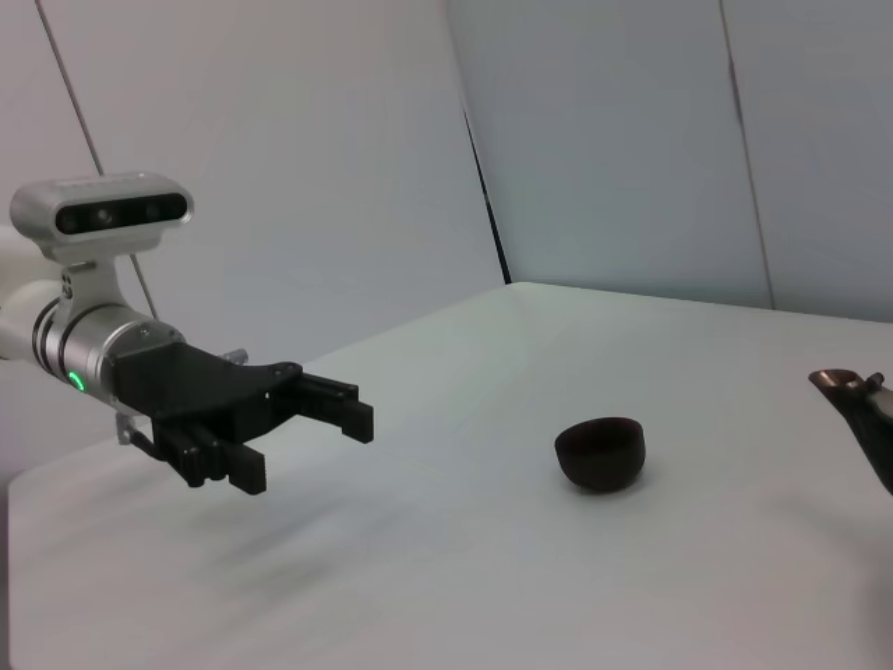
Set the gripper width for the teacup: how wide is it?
Just about 4.8 cm.
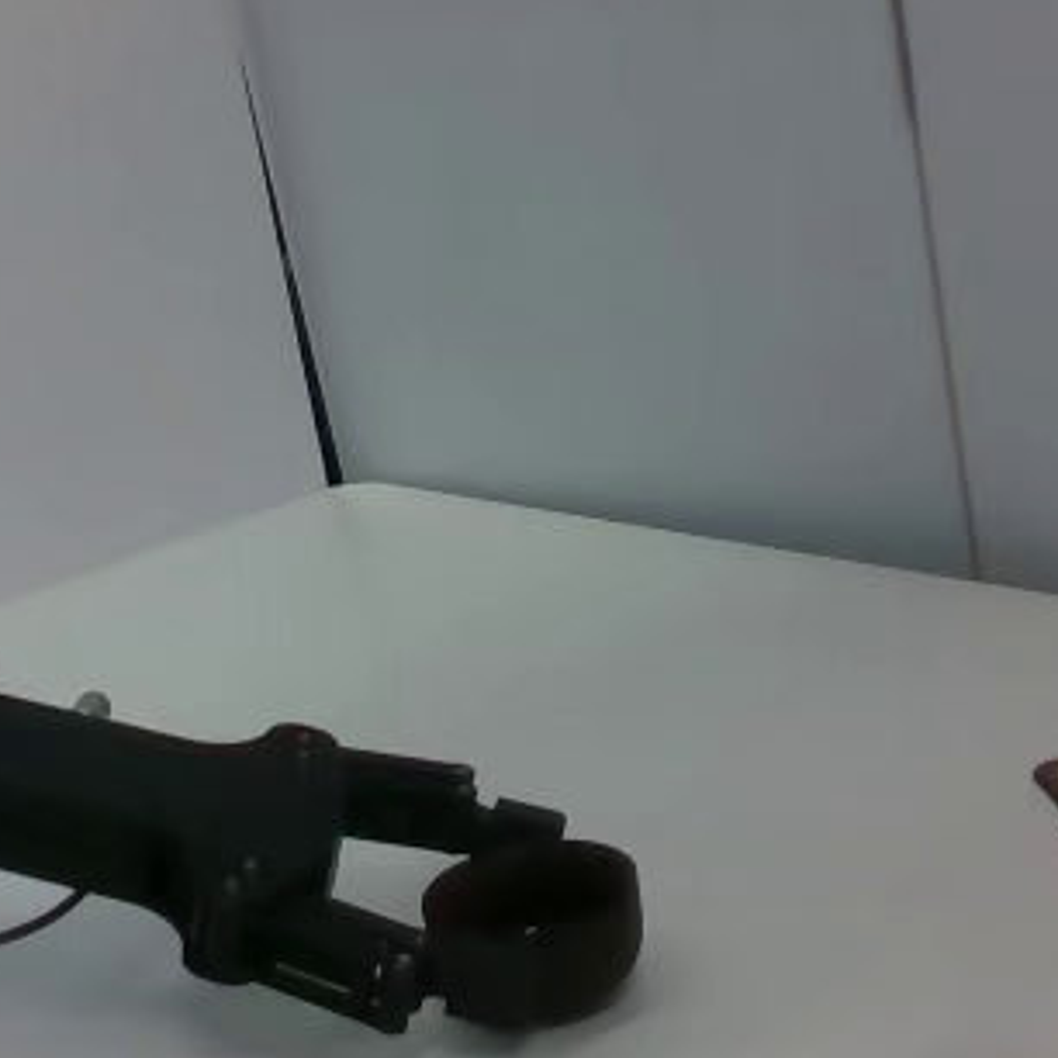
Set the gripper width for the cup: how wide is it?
Just about 5.0 cm.
